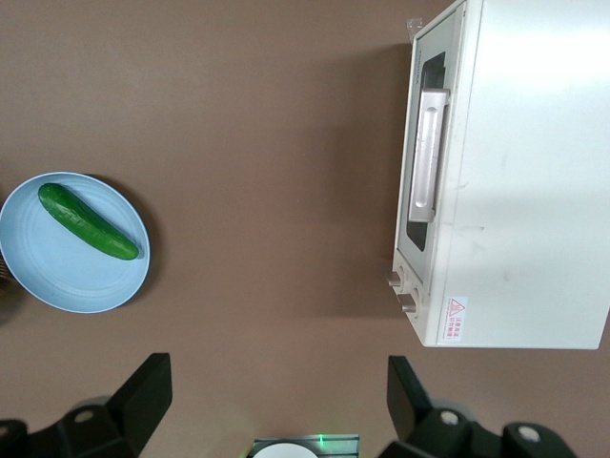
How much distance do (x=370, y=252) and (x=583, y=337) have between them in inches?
11.65

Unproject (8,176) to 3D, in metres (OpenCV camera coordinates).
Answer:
(-0.453, -0.080, 0.547)

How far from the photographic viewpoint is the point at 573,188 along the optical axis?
0.364 meters

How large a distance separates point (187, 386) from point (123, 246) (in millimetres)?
285

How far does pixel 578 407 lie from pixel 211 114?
84.7 cm

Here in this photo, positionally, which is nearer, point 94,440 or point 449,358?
point 94,440

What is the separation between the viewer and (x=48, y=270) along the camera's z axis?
582mm

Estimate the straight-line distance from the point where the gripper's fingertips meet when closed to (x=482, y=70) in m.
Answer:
0.314

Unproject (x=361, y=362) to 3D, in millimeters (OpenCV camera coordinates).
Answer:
(94, 237, 656)

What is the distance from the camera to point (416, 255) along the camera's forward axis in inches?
17.82

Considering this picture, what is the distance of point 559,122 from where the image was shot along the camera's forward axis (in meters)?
0.346

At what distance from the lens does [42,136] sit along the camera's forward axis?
1.749ft

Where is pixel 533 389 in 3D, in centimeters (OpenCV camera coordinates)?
(42.1, 30.1, 68.3)

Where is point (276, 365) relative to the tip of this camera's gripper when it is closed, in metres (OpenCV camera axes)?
(-0.048, 0.189, 0.497)

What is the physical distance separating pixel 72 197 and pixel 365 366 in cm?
55.3

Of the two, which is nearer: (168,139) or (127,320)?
(168,139)

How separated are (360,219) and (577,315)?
303 millimetres

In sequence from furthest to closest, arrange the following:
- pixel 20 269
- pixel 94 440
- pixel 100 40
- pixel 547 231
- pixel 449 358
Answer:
pixel 449 358, pixel 20 269, pixel 100 40, pixel 547 231, pixel 94 440

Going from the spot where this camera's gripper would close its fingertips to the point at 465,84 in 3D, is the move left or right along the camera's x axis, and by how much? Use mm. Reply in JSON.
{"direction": "right", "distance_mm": 154}

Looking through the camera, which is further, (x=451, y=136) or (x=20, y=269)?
(x=20, y=269)

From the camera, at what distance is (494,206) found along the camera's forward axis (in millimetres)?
368

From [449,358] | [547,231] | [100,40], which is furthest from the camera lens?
[449,358]

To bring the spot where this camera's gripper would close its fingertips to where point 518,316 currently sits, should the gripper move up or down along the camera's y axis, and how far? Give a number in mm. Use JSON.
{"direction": "down", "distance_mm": 43}

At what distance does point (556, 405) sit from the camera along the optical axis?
0.694 metres

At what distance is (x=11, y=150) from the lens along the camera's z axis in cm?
53.7

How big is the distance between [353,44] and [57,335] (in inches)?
26.41

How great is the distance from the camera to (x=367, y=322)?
0.635 m
